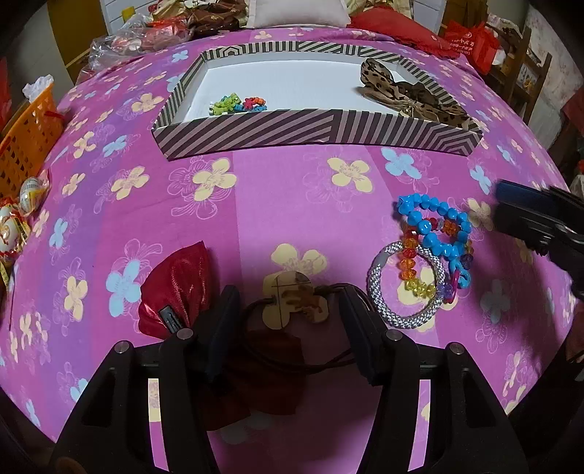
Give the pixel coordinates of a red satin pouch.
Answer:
[179,284]

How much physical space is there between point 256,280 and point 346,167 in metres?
0.112

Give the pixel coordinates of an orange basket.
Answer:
(26, 135)

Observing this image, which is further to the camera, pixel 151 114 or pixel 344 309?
pixel 151 114

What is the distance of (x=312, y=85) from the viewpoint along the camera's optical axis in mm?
232

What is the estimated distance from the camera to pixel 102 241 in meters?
0.141

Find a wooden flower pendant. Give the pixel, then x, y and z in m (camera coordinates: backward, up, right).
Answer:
(292, 301), at (-0.125, -0.036, 0.002)

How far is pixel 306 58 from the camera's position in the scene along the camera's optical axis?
0.270 m

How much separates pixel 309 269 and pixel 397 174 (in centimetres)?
11.4

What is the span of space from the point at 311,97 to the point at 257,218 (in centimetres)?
16.8

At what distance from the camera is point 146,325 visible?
0.105 metres

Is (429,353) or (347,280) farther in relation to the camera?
(347,280)

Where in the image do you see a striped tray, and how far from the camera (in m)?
[321, 133], 0.169 m

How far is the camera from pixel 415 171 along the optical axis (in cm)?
17.2

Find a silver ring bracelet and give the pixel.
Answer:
(405, 288)

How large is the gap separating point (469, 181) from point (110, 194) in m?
0.359

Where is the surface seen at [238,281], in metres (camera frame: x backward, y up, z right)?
(-0.130, -0.025, -0.030)

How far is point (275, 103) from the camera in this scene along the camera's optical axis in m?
0.210

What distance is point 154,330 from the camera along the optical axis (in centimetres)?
10.4

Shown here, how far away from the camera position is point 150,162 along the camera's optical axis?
6.98 inches

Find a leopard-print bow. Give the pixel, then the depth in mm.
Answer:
[409, 93], 204 mm

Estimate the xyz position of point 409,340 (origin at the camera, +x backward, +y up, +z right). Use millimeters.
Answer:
(-70, -38, 46)

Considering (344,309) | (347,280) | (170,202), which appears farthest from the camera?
(170,202)
